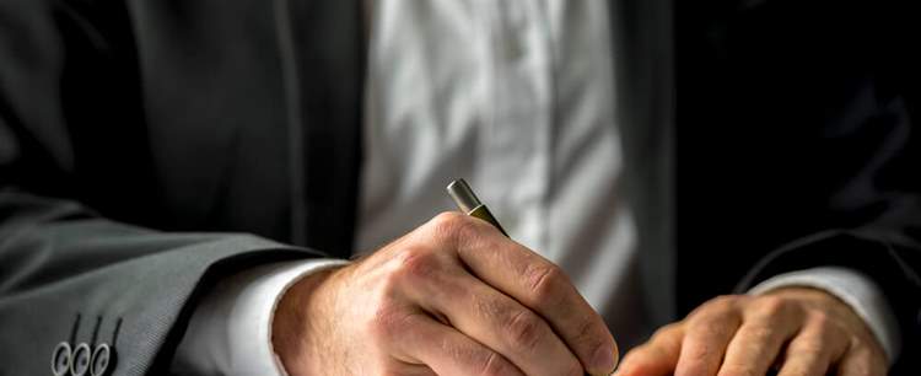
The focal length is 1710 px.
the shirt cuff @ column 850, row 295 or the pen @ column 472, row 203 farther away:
The shirt cuff.
